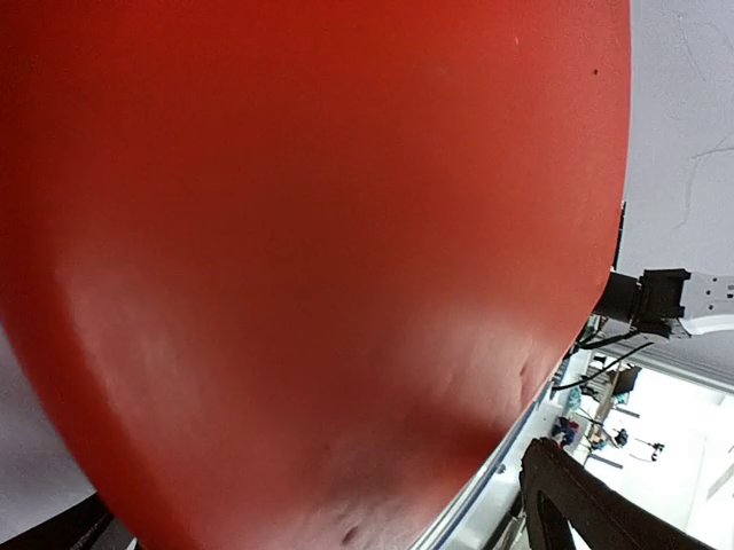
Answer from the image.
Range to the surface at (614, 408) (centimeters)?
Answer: about 249.2 centimeters
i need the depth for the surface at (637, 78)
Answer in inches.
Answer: about 16.2 inches
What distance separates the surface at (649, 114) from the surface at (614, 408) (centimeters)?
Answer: about 293.7 centimeters
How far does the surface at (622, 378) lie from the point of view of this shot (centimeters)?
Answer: about 238.1 centimeters
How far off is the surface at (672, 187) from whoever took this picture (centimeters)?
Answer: about 46.0 centimeters
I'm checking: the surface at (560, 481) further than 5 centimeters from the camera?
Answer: yes
